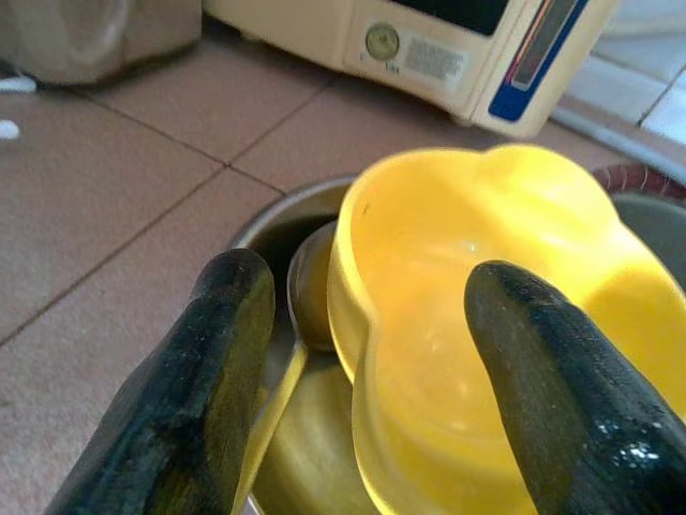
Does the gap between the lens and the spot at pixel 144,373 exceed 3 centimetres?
Yes

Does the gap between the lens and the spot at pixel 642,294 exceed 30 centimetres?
No

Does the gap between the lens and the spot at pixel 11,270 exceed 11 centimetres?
Yes

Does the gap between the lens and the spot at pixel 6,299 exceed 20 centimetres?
No

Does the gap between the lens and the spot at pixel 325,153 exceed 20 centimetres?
Yes

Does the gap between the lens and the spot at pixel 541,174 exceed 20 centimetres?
No

